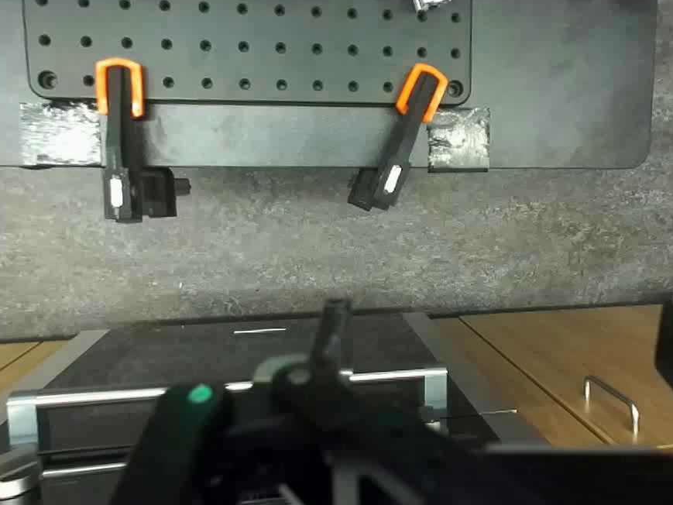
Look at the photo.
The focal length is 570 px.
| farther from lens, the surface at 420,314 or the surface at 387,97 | the surface at 420,314 |
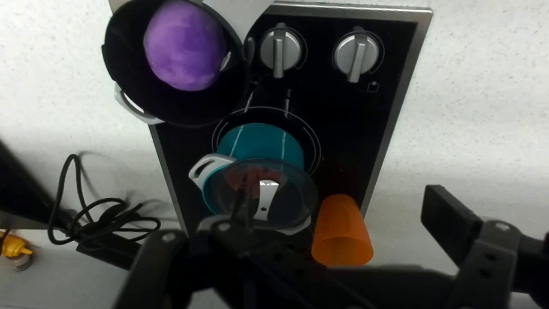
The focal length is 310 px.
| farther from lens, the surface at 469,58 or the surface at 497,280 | the surface at 469,58 |
